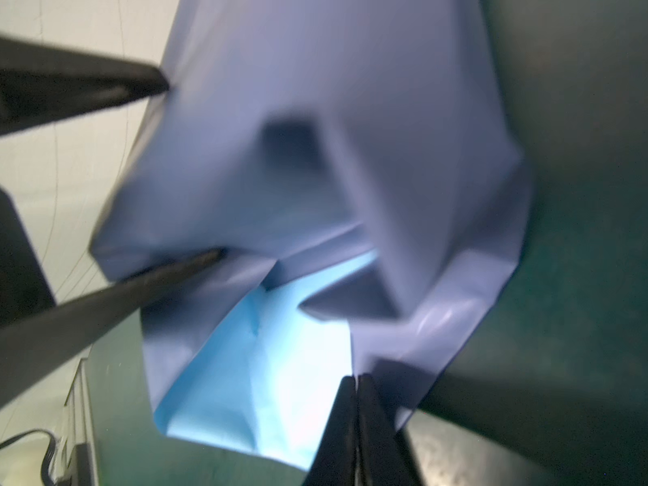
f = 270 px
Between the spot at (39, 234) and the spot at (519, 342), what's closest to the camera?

Going with the spot at (519, 342).

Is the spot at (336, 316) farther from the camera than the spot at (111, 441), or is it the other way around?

The spot at (111, 441) is further.

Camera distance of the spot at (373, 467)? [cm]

It's about 6.6 cm away.

